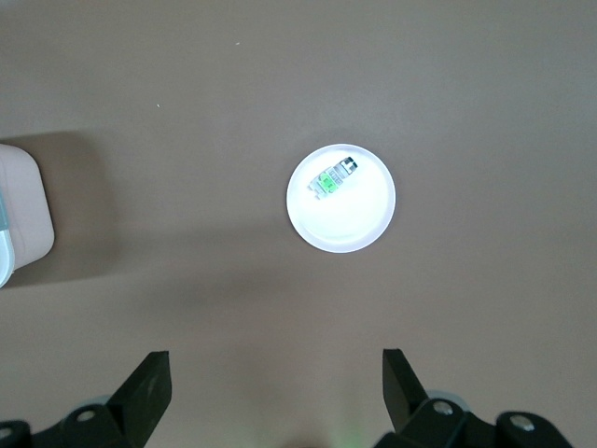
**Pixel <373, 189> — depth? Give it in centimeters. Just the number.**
61.9

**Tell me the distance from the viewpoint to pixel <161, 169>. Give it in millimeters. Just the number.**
618

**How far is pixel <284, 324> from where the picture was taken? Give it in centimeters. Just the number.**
66.4

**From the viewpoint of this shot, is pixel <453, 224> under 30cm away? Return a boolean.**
False

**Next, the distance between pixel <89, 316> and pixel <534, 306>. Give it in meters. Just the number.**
0.823

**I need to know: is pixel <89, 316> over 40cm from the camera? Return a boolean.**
True

